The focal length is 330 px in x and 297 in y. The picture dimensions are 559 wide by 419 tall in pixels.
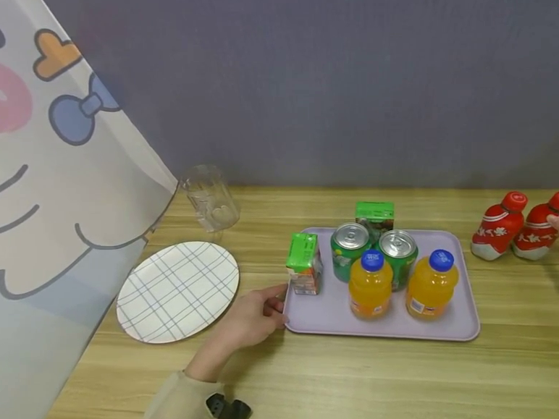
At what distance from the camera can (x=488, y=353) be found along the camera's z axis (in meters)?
0.44

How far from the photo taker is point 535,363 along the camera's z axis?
0.41m

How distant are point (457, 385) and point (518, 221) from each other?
27.4 cm

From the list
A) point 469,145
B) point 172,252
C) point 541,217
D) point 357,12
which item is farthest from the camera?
point 172,252

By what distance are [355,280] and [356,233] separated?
81mm

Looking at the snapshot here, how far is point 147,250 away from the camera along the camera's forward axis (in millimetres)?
678

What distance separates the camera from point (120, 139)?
0.61 meters

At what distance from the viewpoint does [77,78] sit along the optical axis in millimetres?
527

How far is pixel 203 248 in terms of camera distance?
2.154 ft

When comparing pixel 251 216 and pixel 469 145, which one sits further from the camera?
pixel 251 216

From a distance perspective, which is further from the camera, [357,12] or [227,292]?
[227,292]

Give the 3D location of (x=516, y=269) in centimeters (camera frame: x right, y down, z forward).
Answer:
(40.7, 11.6, 51.1)

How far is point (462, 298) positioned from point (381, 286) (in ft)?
0.55

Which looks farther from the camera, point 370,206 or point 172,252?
point 172,252

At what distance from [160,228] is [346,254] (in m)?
0.41

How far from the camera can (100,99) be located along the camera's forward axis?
0.57m

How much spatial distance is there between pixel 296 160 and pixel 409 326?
1.266 feet

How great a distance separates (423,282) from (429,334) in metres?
0.11

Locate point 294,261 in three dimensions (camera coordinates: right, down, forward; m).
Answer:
(0.023, 0.085, 0.488)

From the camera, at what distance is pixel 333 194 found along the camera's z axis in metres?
0.70

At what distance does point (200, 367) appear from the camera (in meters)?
0.42

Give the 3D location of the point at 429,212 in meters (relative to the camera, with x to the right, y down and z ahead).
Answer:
(0.303, 0.007, 0.624)

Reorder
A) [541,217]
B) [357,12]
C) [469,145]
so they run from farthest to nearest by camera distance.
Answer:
1. [469,145]
2. [541,217]
3. [357,12]
